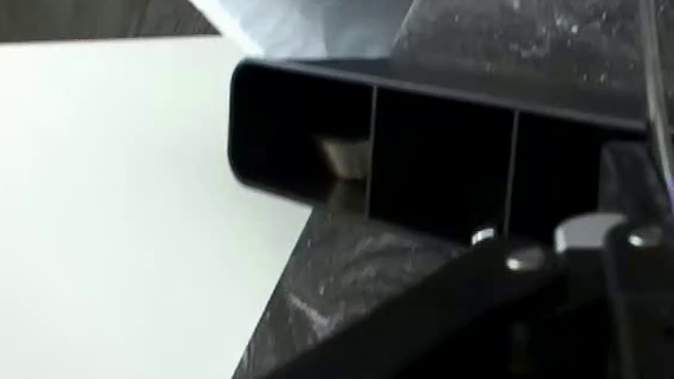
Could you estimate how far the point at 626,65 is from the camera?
1.306ft

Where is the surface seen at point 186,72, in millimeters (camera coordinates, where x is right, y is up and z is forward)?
(-148, 119, 913)

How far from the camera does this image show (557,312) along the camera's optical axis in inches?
4.64

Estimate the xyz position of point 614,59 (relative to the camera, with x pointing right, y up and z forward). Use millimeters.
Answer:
(133, 62, 401)

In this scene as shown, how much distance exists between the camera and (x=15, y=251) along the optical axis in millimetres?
844

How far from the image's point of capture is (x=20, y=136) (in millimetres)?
884

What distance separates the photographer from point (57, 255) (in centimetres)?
83.7

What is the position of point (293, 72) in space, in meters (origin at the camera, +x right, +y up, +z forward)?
(-0.019, 0.055, 0.411)

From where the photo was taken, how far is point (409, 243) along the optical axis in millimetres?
533

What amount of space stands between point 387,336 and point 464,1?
0.379 metres

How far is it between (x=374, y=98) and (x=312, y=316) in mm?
240

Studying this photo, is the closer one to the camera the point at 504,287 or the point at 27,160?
the point at 504,287

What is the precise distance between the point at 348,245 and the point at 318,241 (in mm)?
28

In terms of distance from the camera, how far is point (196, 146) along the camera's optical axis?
0.845 m

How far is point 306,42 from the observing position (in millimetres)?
860

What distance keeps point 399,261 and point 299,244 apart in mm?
90

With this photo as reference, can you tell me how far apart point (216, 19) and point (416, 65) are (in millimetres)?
450

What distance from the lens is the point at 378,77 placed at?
394 mm

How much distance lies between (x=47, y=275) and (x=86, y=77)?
0.670ft
